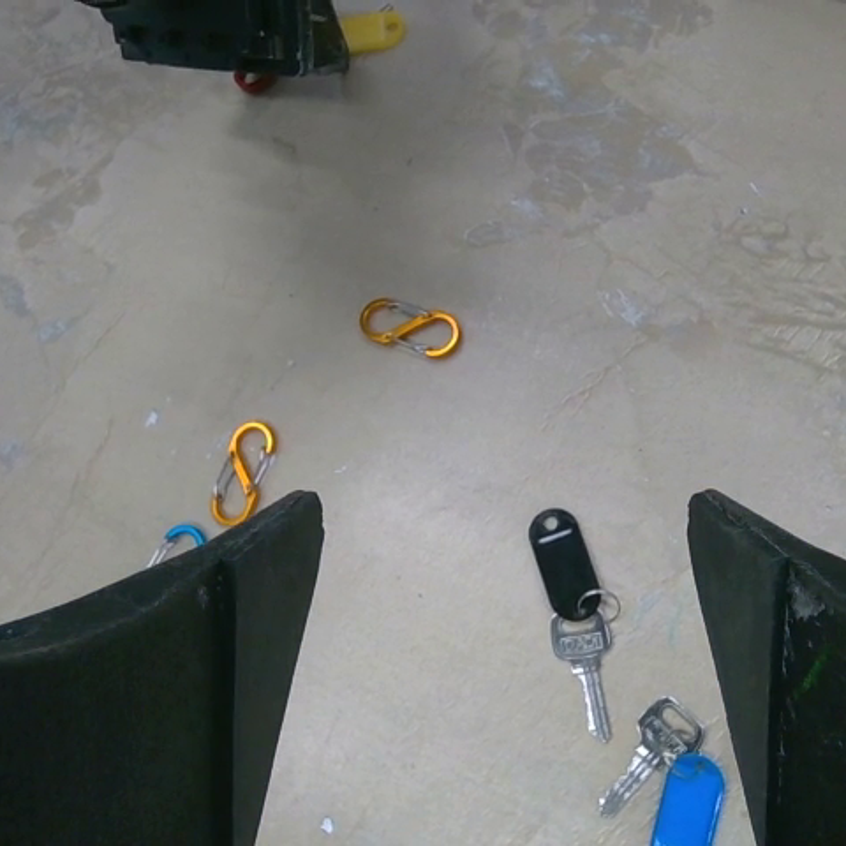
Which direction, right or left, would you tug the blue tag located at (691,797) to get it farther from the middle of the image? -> Right.
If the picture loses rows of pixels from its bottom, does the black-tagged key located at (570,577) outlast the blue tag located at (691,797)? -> Yes.
